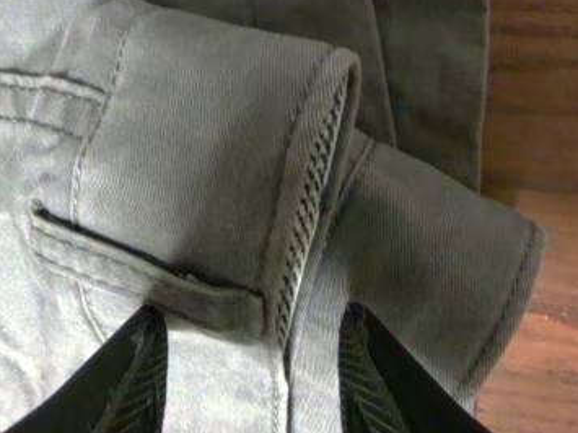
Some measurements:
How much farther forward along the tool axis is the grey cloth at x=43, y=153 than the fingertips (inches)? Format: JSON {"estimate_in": 1.0}
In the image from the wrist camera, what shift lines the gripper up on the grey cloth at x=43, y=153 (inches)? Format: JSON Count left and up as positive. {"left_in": 1.7, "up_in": 1.0}
